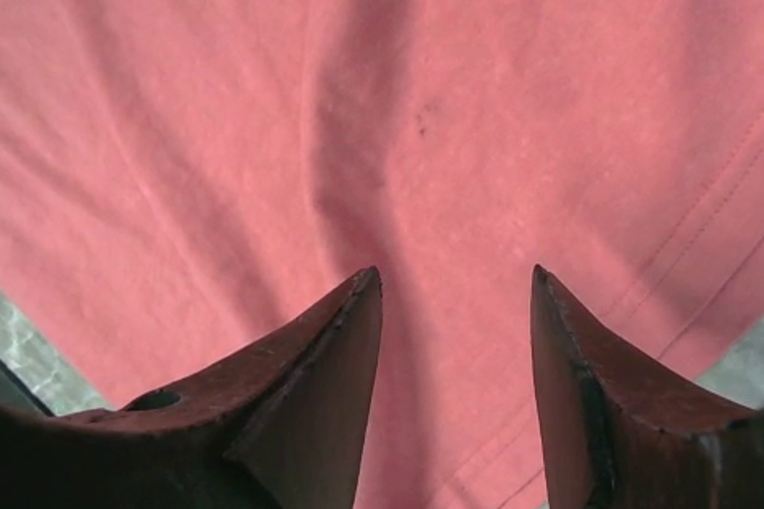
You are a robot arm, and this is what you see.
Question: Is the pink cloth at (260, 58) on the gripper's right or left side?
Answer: Confirmed: left.

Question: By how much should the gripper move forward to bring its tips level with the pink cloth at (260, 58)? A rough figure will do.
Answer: 10 centimeters more.

